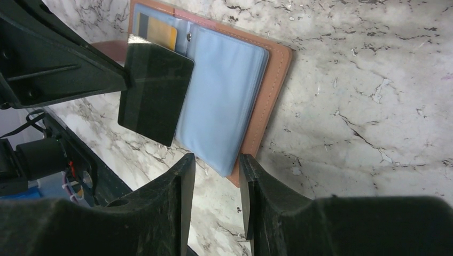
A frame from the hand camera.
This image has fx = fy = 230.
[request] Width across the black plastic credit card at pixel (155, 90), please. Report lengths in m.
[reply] 0.048
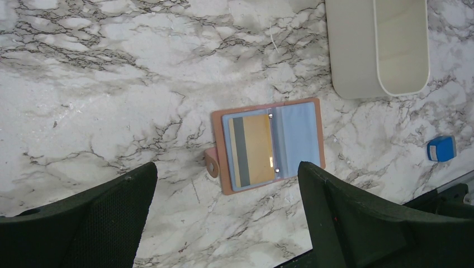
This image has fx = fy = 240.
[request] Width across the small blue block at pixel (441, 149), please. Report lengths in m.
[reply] 0.055
